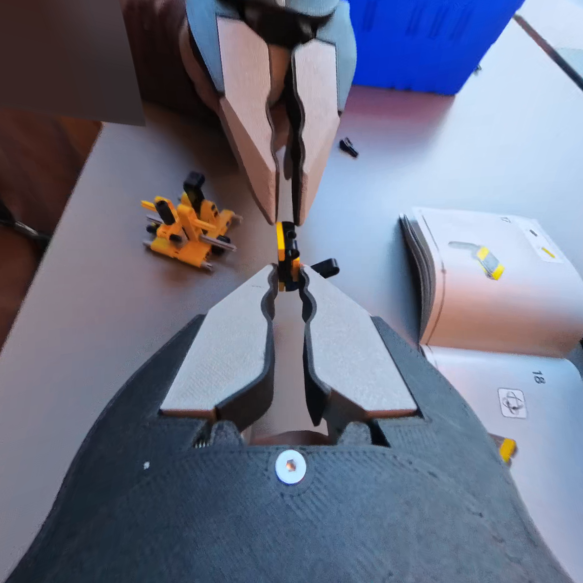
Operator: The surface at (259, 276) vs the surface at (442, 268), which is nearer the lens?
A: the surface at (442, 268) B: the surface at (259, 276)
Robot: B: the surface at (259, 276)
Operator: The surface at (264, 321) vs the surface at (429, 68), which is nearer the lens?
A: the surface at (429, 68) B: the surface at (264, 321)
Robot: B: the surface at (264, 321)
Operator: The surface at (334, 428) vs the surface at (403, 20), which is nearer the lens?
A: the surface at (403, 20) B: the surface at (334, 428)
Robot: B: the surface at (334, 428)
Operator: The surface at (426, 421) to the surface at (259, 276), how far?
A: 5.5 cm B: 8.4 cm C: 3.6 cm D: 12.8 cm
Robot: B: 8.4 cm
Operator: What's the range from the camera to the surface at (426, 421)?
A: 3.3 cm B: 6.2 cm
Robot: B: 6.2 cm
